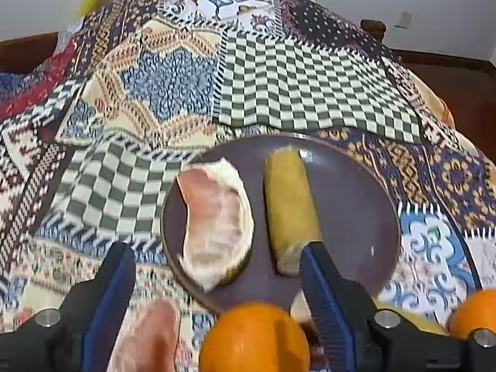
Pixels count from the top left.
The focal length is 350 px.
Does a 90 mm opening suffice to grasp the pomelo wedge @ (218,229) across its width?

yes

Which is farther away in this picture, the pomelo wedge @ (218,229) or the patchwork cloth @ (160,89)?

the patchwork cloth

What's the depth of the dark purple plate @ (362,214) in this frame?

28.4 cm

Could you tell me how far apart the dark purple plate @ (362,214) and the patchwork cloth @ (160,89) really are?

26.9 cm

